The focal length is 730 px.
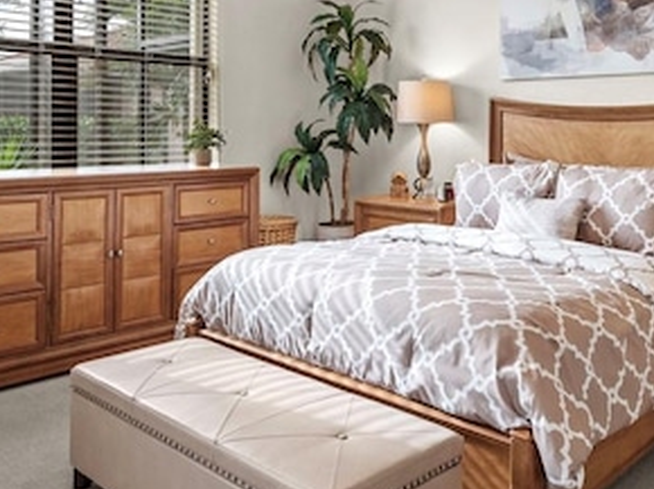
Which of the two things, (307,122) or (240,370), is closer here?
(240,370)

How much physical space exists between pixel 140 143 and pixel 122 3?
85 cm

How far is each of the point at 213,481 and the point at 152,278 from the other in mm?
2230

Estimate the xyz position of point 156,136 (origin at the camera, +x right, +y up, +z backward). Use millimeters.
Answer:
(-1048, 696, -4639)

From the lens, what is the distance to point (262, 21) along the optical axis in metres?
4.93

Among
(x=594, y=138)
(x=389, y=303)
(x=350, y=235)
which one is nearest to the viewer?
(x=389, y=303)

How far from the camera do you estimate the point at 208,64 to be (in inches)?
187

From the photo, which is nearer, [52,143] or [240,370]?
[240,370]

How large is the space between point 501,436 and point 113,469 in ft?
4.02

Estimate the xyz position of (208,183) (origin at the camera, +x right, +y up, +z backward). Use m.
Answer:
(-0.66, 0.37, -4.24)

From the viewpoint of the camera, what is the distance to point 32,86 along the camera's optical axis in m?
4.10

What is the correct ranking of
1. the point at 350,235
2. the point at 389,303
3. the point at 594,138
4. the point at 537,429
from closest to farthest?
1. the point at 537,429
2. the point at 389,303
3. the point at 594,138
4. the point at 350,235

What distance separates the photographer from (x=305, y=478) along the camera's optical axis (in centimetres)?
180

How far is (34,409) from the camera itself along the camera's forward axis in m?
3.50

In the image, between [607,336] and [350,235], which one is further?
[350,235]

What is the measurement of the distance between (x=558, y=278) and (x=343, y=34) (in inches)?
127

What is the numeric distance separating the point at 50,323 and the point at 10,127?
3.59ft

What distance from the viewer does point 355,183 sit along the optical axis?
5.56 meters

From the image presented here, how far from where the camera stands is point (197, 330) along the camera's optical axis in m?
3.19

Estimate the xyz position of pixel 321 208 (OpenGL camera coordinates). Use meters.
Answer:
(-0.03, 0.29, -5.47)

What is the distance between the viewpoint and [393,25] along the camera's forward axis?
16.7 feet

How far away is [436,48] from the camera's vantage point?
483 centimetres

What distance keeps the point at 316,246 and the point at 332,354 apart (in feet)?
2.69
